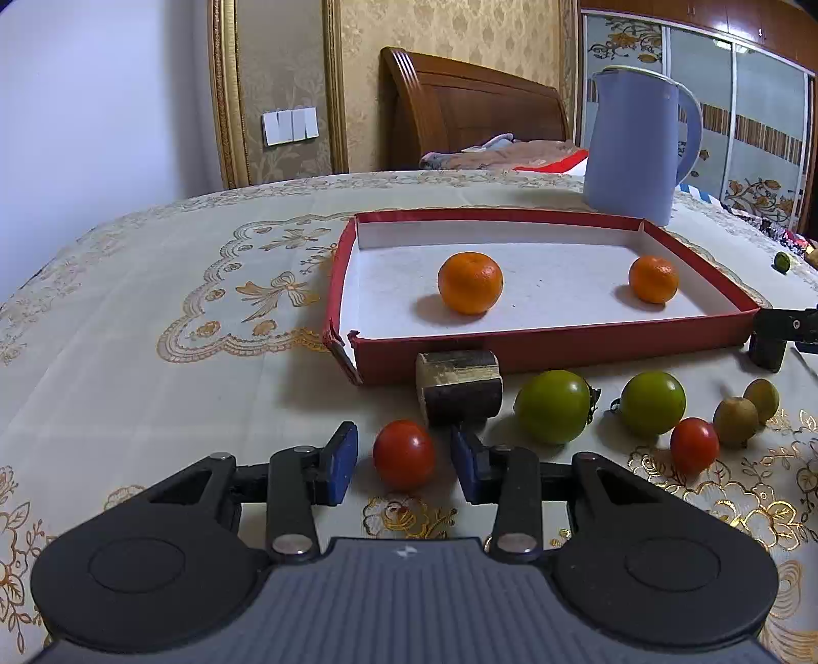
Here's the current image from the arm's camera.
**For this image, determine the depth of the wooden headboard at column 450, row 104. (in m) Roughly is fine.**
1.27 meters

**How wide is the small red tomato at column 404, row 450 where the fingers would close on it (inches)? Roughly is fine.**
1 inch

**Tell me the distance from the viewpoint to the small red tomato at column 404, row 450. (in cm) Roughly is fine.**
14 centimeters

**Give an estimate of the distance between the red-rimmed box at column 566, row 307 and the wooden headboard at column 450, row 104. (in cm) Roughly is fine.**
134 centimeters

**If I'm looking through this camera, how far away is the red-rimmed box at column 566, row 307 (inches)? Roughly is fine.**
10 inches

